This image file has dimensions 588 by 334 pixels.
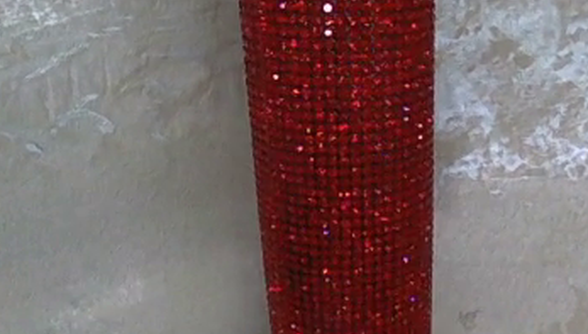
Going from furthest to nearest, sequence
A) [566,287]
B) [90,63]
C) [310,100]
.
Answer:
1. [566,287]
2. [90,63]
3. [310,100]

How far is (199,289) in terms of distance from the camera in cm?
19.3

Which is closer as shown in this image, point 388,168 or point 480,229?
point 388,168

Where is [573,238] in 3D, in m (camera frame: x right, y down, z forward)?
(0.077, 0.019, 0.191)

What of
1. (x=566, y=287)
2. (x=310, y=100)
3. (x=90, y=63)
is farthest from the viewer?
(x=566, y=287)

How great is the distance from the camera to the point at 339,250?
5.87 inches

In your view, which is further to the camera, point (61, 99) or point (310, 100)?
point (61, 99)

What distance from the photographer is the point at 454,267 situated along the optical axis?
7.60 inches

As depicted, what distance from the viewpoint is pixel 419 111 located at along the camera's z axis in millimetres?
145

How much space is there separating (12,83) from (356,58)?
84 mm

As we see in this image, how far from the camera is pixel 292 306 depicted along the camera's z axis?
158 millimetres

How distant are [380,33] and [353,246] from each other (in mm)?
43

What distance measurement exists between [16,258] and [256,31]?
0.091 meters

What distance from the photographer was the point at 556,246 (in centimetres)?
19.2

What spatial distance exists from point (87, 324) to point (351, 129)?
0.319ft

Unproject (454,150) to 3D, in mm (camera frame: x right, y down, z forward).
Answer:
(41, -4, 184)

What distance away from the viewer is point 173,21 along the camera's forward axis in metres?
0.173

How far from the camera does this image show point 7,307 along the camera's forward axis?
0.194 metres

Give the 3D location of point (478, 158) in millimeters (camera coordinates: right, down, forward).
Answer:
(48, -2, 184)

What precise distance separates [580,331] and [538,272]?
25mm

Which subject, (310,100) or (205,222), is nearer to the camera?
(310,100)

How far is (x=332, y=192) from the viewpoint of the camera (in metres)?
0.145
